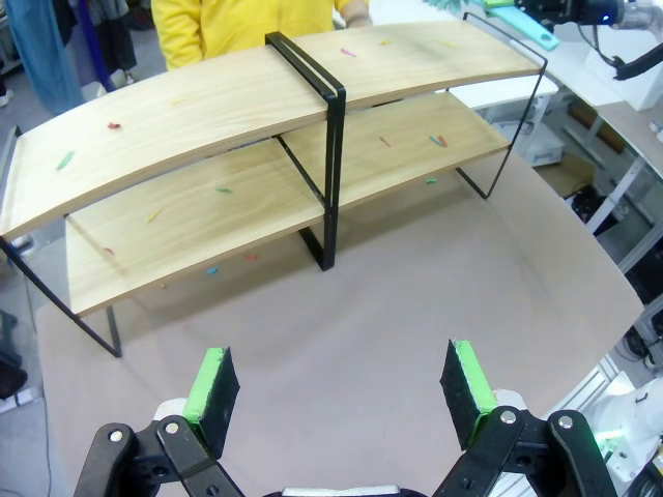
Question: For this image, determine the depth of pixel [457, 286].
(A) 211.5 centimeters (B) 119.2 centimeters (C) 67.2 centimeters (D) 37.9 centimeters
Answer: C

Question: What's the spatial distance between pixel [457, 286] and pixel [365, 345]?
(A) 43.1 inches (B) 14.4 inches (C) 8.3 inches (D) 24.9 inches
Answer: C

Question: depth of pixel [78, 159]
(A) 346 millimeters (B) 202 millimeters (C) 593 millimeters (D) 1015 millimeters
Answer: A

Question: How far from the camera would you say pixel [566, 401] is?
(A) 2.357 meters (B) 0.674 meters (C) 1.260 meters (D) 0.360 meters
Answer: B

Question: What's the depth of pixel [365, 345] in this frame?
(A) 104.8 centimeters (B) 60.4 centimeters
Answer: B

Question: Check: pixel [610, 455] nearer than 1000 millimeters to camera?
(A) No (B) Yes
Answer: B

